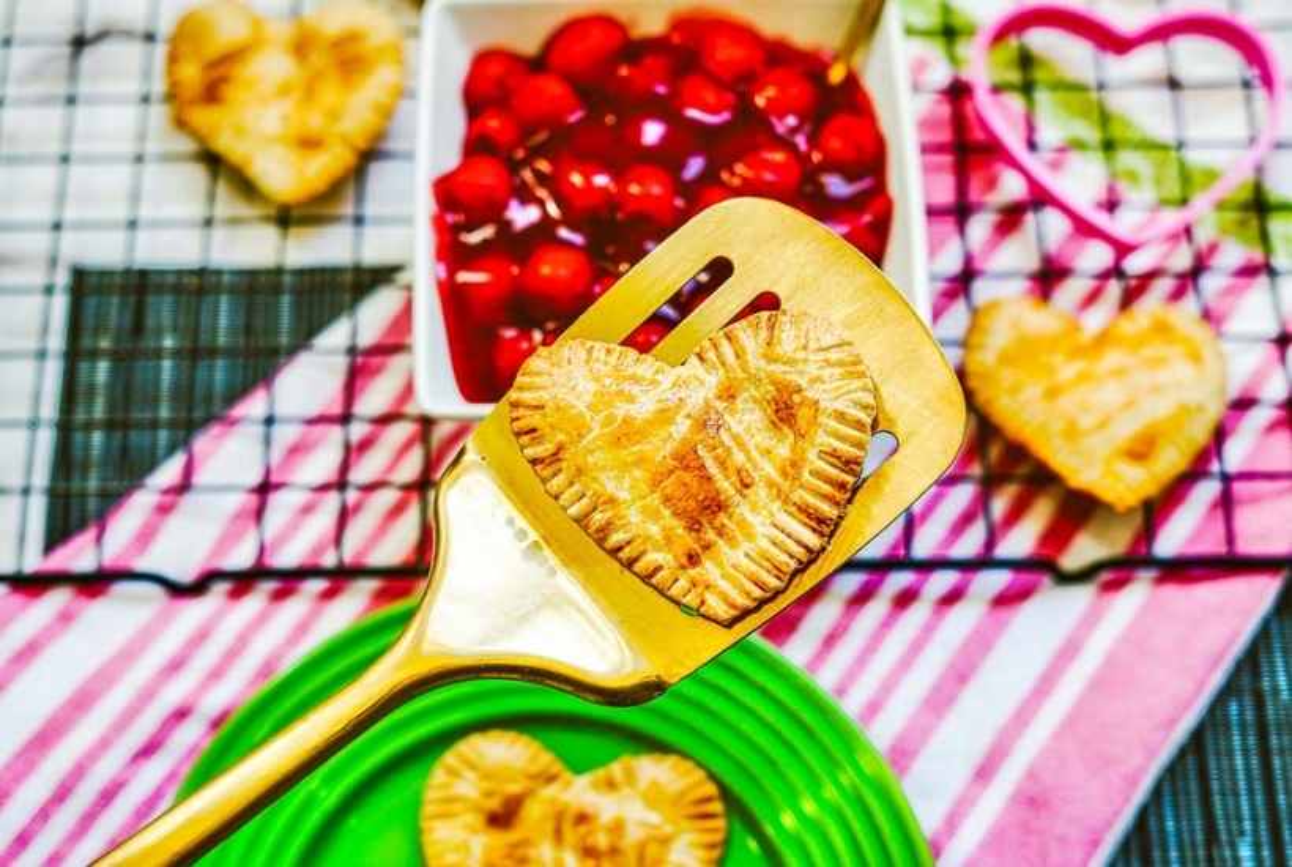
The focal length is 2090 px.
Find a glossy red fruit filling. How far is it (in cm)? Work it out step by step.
Pixel: (632, 172)
Opposite edges: (437, 257), (856, 78)
Span in the image = sqrt((856 - 437)**2 + (257 - 78)**2) = 456 px
True span ~ 11.6 cm
Distance = focal length * true span / span in the image = 2090 * 11.6 / 456 = 53.2 cm
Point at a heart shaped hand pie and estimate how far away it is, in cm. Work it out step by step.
Pixel: (703, 451)
Opposite edges: (520, 448), (864, 457)
Span in the image = sqrt((864 - 520)**2 + (457 - 448)**2) = 344 px
True span ~ 7.4 cm
Distance = focal length * true span / span in the image = 2090 * 7.4 / 344 = 45.0 cm
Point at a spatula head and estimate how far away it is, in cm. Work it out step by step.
Pixel: (799, 289)
Opposite edges: (596, 601), (865, 260)
Span in the image = sqrt((865 - 596)**2 + (601 - 260)**2) = 434 px
True span ~ 9.6 cm
Distance = focal length * true span / span in the image = 2090 * 9.6 / 434 = 46.2 cm
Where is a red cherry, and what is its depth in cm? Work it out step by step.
Pixel: (585, 49)
Opposite edges: (549, 68), (624, 29)
Span in the image = sqrt((624 - 549)**2 + (68 - 29)**2) = 85 px
True span ~ 2.2 cm
Distance = focal length * true span / span in the image = 2090 * 2.2 / 85 = 54.1 cm
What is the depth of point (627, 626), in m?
0.458
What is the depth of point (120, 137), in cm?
59.3
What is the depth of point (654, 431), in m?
0.451
